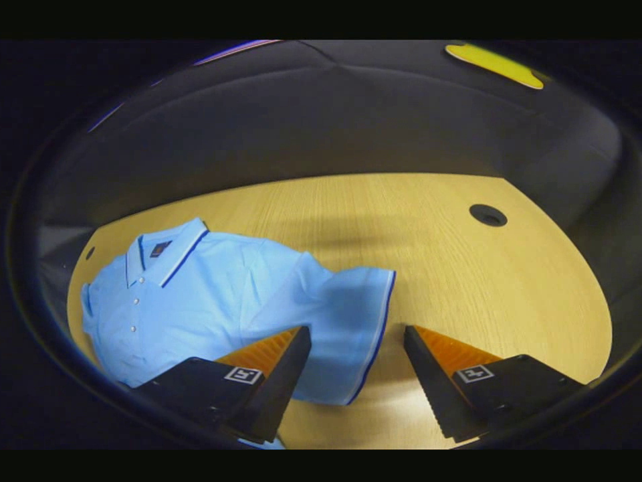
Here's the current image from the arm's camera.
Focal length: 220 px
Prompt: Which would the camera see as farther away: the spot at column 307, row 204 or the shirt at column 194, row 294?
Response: The spot at column 307, row 204

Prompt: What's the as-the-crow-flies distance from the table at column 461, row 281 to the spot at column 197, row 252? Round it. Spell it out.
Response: Thirty-one centimetres

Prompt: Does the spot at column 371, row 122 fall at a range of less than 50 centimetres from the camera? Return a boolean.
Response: True

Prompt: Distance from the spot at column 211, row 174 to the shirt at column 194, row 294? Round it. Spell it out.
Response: Twenty-three centimetres

